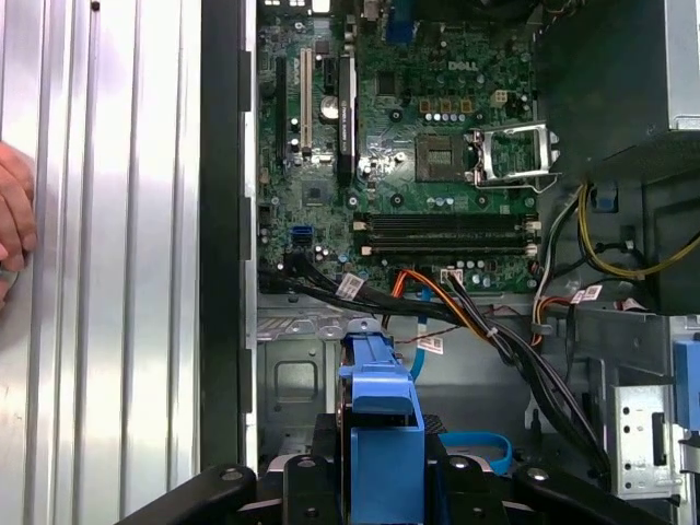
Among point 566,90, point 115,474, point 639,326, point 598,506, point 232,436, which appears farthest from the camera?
point 115,474

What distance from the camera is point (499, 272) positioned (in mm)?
383

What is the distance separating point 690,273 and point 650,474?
0.191m

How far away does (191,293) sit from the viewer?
0.386 m

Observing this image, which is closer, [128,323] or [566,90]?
[566,90]

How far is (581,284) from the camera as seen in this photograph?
0.390m

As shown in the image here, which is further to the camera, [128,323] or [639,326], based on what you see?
[128,323]

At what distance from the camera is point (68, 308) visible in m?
0.381

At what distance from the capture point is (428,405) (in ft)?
1.302

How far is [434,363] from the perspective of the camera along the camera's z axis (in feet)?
1.307

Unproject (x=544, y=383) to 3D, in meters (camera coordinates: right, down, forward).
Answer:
(0.134, 0.078, 0.293)

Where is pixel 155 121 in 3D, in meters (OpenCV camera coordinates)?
(-0.175, -0.134, 0.392)

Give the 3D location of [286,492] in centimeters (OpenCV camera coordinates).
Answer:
(-1.4, 5.0, 9.7)

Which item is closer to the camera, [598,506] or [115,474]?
[598,506]

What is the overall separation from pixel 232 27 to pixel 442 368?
315 mm

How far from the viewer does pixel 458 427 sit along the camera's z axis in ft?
1.305

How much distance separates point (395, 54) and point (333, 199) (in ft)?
0.474

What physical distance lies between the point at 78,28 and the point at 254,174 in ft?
1.021

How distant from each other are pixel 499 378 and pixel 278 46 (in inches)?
14.23

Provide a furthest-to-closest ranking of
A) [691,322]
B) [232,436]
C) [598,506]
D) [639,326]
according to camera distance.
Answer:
[639,326] → [691,322] → [232,436] → [598,506]

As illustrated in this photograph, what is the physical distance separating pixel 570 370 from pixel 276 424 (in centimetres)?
24.5

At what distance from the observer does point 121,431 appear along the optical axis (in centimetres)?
37.9

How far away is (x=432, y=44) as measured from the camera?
0.390 metres
